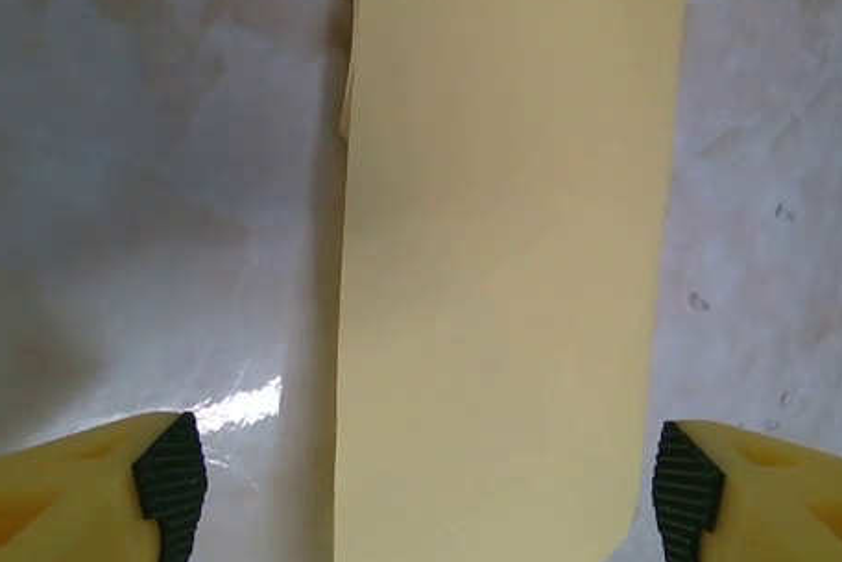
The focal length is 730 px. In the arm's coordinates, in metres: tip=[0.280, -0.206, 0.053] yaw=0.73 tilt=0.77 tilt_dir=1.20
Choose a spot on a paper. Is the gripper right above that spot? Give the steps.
Paper: pixel (501, 200)
Where the gripper would land: (276, 364)
Gap right in the image ≈ 0.052 m
Gap up in the image ≈ 0.023 m
Image right, in the arm's axes = (cos(yaw), sin(yaw)) = (cos(0.73), sin(0.73)) = (0.745, 0.667)
Image up, in the arm's axes = (-sin(yaw), cos(yaw)) = (-0.667, 0.745)
Move = gap right × image right + gap up × image up = 0.052 × (0.745, 0.667) + 0.023 × (-0.667, 0.745) = (0.023, 0.052) m
New position = tip + move = (0.280, -0.206) + (0.023, 0.052) = (0.303, -0.154) m
Length of the move = √(0.023² + 0.052²) = 0.057 m
Lined up (within 0.02 m)? 0.057 ≥ 0.02, so no
